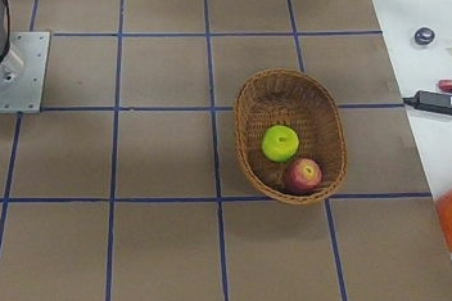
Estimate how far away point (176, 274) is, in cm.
98.3
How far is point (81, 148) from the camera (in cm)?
113.2
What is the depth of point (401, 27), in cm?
140.7
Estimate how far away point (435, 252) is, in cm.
100.0
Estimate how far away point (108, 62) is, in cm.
125.6
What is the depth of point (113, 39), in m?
1.30
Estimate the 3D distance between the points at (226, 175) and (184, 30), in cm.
44.6
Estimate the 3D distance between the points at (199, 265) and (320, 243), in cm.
26.2
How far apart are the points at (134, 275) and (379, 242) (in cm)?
52.6
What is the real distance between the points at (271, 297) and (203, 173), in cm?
30.4
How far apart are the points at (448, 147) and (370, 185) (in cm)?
30.5
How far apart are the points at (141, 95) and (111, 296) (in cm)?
49.0
